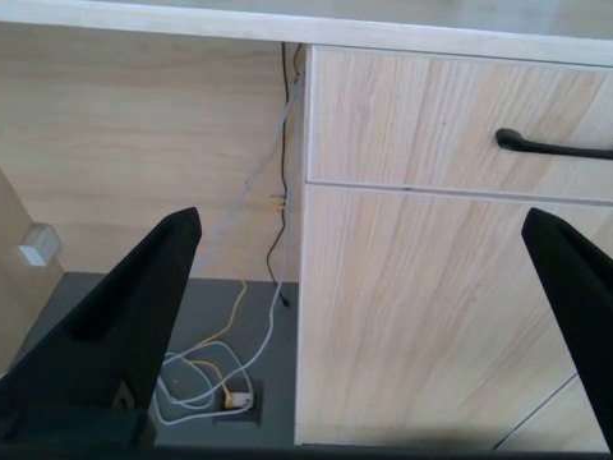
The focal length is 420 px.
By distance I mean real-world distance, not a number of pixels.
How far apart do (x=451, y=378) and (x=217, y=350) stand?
66.6 cm

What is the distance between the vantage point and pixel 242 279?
51.08 inches

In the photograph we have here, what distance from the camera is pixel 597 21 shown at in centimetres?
31.7

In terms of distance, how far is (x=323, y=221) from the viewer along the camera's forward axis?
44.8 cm

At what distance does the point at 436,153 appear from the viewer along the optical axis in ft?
1.24

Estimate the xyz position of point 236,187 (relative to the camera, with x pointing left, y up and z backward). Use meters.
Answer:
(0.162, 0.098, -1.057)

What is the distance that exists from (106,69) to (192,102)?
16.6 cm

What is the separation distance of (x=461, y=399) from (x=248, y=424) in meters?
0.54

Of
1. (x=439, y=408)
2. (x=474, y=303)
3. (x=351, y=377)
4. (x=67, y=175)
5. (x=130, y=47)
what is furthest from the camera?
(x=67, y=175)

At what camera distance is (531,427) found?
81.1cm

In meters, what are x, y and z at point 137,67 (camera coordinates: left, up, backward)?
(0.322, 0.312, -0.869)

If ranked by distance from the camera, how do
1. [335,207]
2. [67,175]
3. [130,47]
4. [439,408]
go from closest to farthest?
[335,207]
[439,408]
[130,47]
[67,175]

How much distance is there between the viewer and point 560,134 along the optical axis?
0.36 meters

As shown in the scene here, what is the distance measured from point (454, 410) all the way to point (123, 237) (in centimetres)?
93.6

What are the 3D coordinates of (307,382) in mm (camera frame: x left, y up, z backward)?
(-4, -257, -719)

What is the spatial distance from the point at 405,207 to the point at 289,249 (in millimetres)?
792

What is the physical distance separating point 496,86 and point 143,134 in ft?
2.69

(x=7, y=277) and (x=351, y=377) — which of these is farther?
(x=7, y=277)

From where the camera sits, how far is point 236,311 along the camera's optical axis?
1.22m

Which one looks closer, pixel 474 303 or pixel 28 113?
pixel 474 303

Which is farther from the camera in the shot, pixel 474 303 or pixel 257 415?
pixel 257 415

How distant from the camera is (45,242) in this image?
46.22 inches

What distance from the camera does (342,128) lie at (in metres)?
0.37
